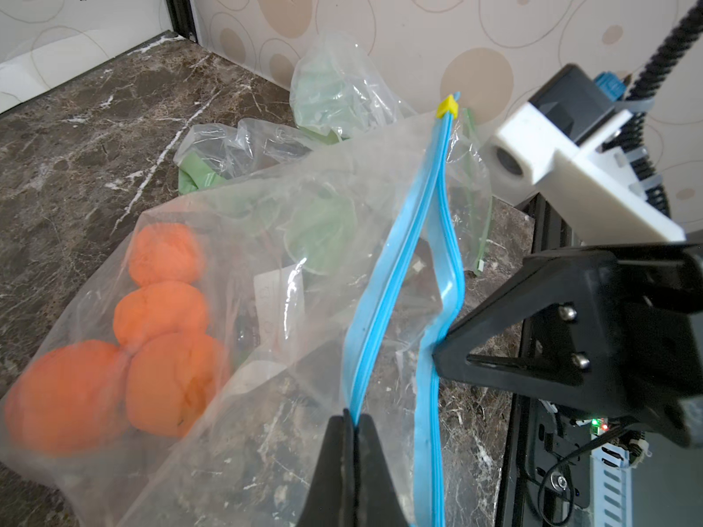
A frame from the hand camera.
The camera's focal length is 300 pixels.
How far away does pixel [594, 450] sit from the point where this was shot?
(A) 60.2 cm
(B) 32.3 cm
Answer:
B
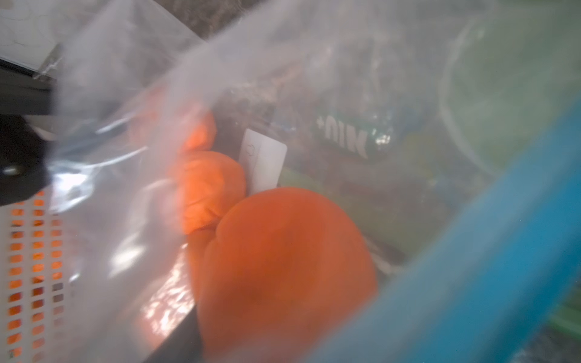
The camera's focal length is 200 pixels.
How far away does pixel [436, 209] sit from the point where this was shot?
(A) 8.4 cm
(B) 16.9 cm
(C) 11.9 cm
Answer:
C
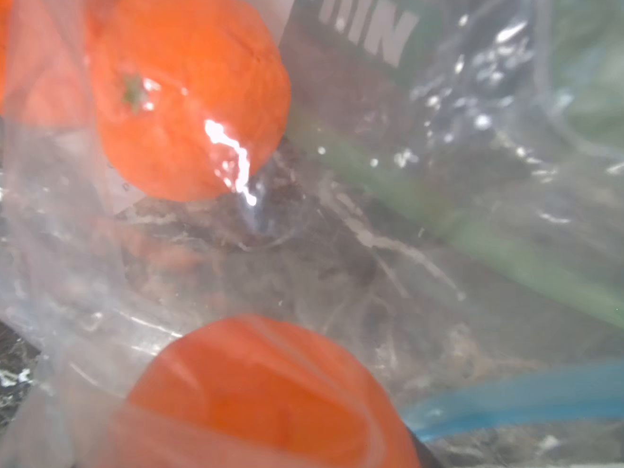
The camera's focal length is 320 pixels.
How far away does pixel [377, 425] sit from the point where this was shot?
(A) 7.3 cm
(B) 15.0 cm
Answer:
A
